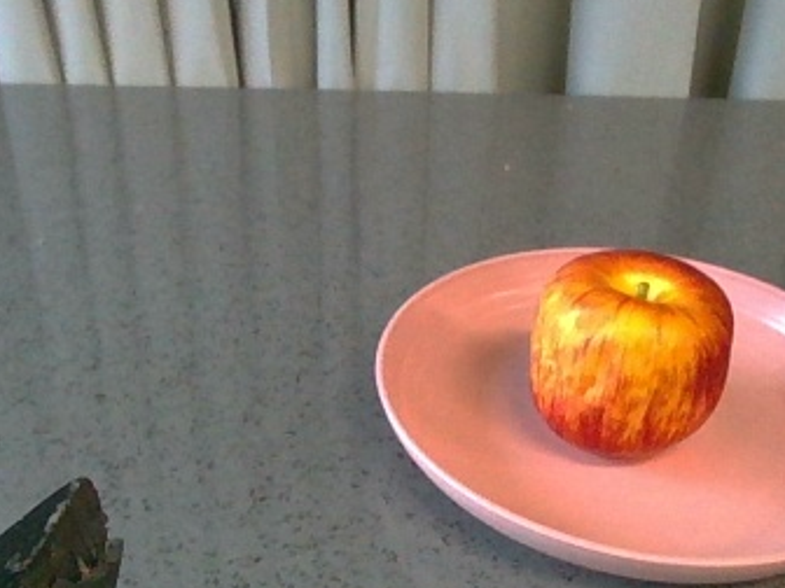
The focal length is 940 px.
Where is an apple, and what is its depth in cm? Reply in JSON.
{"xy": [631, 348], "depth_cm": 29.9}
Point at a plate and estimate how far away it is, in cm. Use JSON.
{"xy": [772, 495], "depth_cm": 32.0}
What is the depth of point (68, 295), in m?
0.449
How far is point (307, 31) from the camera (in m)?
0.724
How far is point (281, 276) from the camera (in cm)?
46.7
